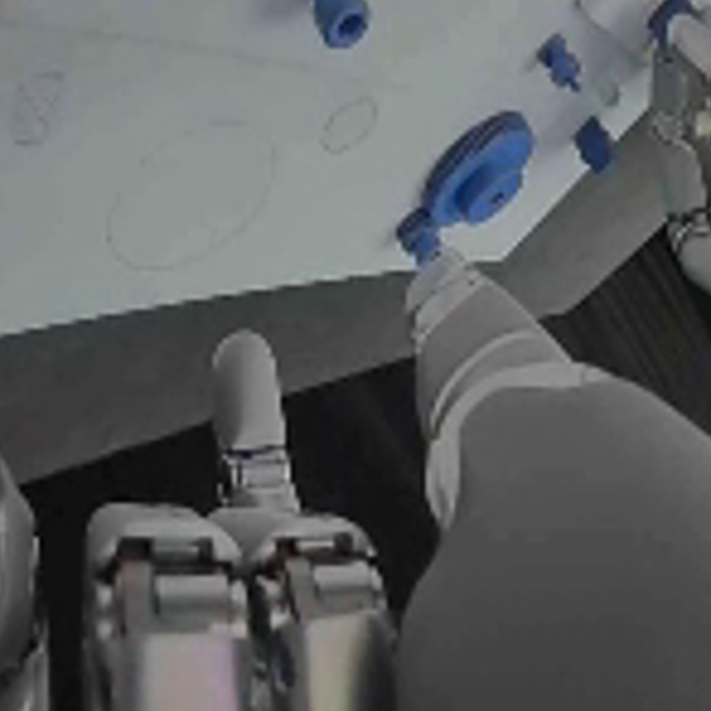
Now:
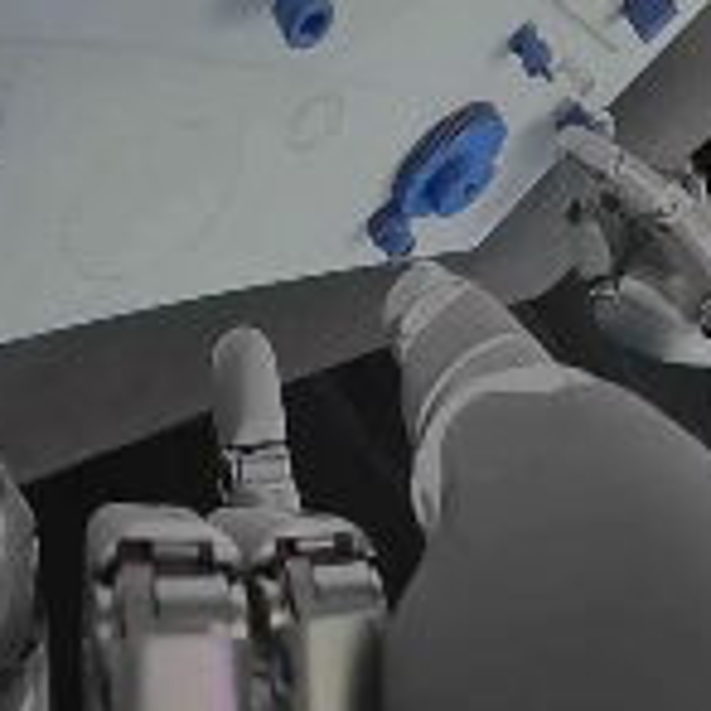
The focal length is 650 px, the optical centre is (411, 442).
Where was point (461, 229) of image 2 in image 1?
[489, 239]
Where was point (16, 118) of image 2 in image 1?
[66, 107]
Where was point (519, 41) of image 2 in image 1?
[548, 52]
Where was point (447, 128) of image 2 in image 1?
[476, 136]
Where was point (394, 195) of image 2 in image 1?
[423, 202]
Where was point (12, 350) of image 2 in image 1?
[51, 336]
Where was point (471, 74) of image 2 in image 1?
[501, 84]
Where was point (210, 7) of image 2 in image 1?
[252, 8]
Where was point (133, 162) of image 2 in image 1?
[174, 155]
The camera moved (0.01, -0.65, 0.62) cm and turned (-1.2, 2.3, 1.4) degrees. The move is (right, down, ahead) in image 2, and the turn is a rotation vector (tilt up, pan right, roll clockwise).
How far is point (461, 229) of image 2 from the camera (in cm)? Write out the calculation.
In image 1: (489, 239)
Lens distortion: too large to triangulate
Depth by eye ≈ 41.3 cm
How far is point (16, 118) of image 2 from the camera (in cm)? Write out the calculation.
In image 1: (66, 107)
Lens distortion: too large to triangulate
Depth by eye ≈ 13.2 cm
